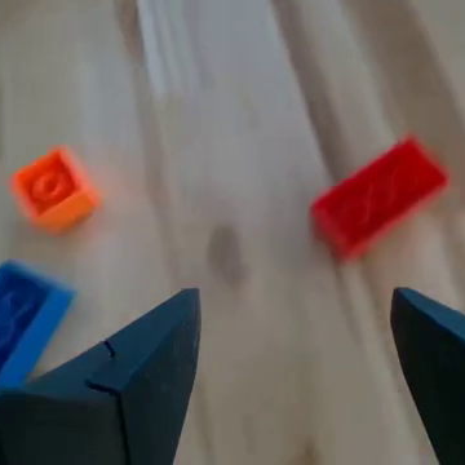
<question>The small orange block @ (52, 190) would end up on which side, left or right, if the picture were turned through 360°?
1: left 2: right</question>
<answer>1: left</answer>
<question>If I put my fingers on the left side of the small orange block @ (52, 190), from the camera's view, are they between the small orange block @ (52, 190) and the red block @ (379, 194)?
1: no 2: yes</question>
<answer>1: no</answer>
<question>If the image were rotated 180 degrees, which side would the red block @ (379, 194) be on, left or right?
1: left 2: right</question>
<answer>1: left</answer>
